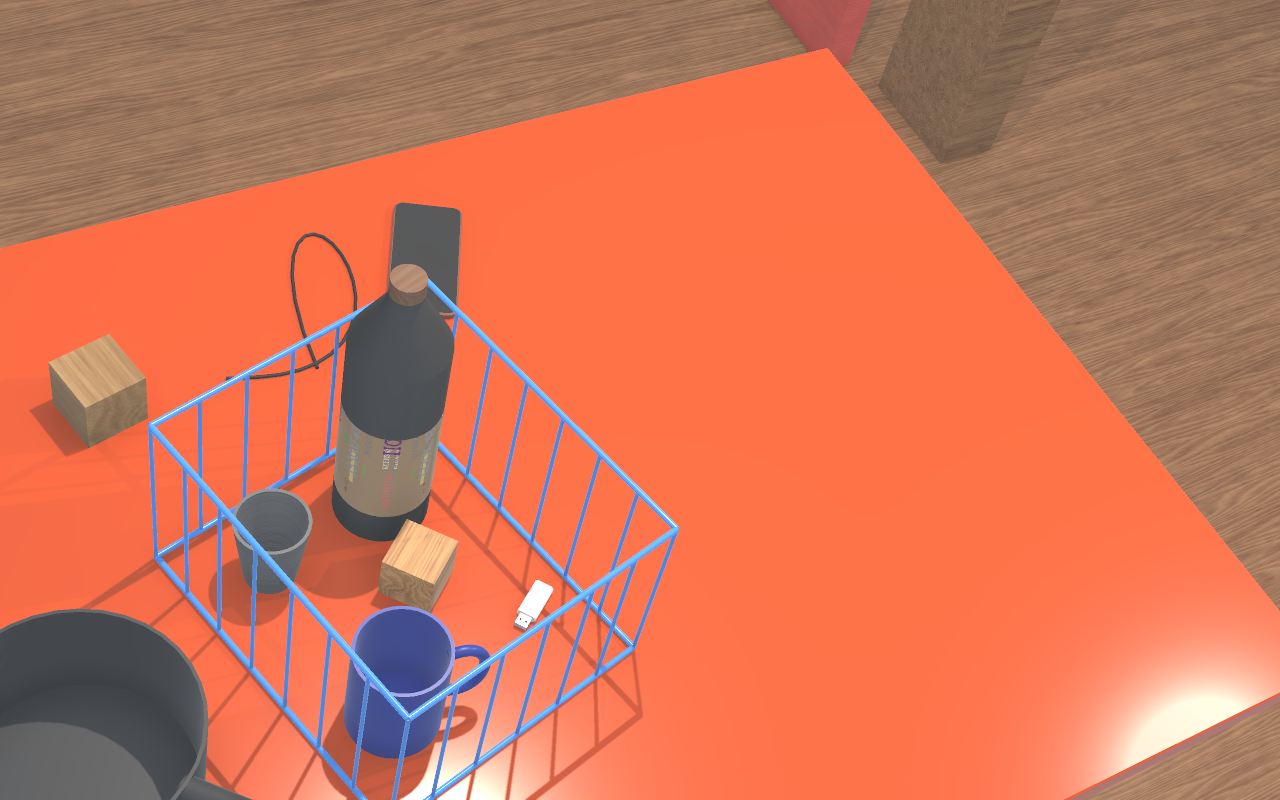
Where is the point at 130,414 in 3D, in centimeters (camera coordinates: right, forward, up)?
(-46.3, 161.7, -1.3)

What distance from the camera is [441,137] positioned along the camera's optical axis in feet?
10.15

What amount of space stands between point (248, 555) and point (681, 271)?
597 millimetres

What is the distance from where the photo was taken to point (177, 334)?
5.596ft

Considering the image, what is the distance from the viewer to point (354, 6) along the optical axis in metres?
3.25

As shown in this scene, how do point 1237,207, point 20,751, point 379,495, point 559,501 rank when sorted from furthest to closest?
point 1237,207
point 559,501
point 379,495
point 20,751

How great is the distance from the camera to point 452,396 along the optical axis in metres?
1.72

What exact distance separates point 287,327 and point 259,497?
26.3 cm

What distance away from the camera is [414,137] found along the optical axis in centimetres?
308.0

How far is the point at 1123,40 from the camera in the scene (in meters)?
3.63

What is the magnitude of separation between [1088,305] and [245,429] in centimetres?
199.0

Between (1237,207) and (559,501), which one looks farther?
(1237,207)

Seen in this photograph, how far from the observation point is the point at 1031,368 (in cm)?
188.9

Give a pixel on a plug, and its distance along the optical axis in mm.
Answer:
(533,604), 1586 mm

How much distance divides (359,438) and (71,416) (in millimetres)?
298

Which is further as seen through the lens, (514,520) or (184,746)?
(514,520)

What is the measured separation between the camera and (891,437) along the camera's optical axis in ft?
5.89

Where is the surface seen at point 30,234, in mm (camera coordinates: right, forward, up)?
(-956, 2793, 260)
